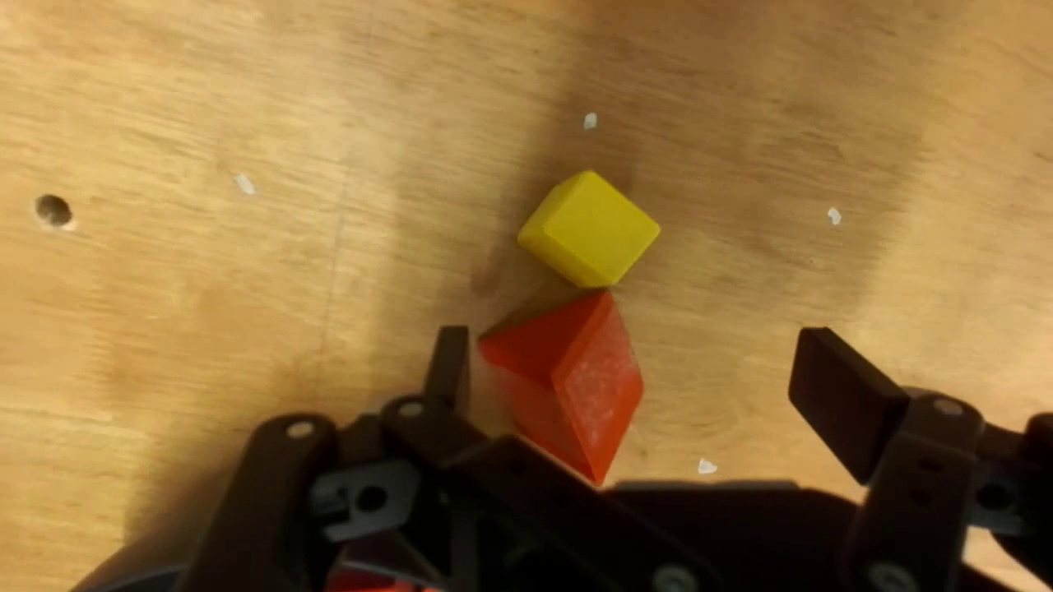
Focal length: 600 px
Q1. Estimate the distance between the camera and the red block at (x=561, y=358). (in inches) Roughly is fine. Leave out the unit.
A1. 6

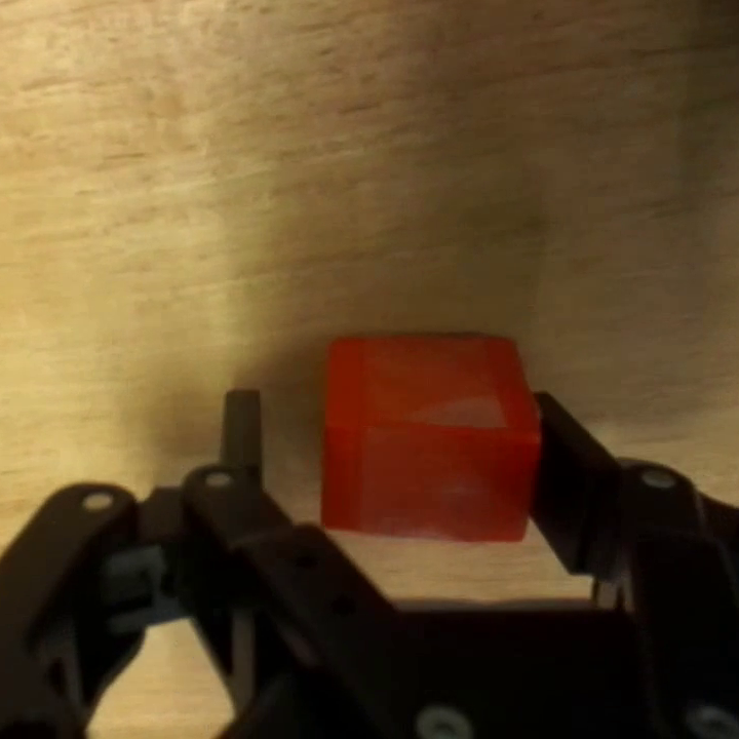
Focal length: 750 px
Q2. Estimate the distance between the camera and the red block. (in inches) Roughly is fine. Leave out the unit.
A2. 6

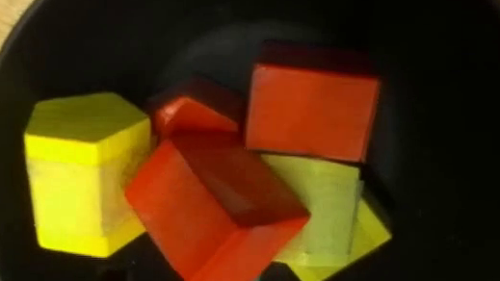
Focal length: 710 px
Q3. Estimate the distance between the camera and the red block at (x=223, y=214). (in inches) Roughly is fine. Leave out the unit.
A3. 8

